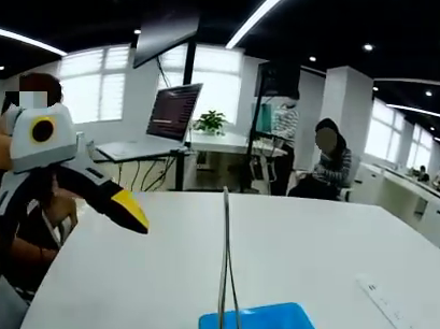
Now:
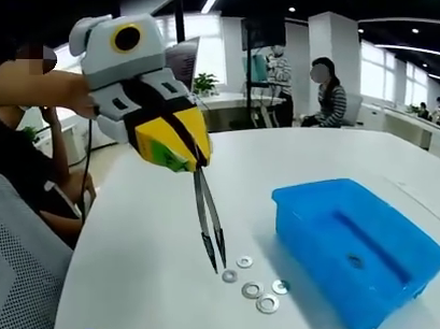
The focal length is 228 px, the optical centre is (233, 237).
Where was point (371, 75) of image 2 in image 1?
[378, 135]
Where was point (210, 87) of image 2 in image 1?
[217, 126]
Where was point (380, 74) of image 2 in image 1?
[387, 135]
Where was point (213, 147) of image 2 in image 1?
[185, 211]
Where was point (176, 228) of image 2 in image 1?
[115, 318]
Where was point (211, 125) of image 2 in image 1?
[211, 165]
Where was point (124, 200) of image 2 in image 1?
[81, 265]
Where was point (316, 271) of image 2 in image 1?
out of view
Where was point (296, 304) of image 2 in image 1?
out of view
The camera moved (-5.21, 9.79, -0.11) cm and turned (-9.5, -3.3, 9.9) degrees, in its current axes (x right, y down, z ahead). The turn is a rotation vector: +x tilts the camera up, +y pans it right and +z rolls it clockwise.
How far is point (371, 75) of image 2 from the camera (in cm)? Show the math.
In image 1: (378, 135)
Lens distortion: too large to triangulate
Depth ≈ 341.1 cm
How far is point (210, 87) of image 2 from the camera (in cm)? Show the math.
In image 1: (217, 126)
Lens distortion: too large to triangulate
Depth ≈ 264.0 cm
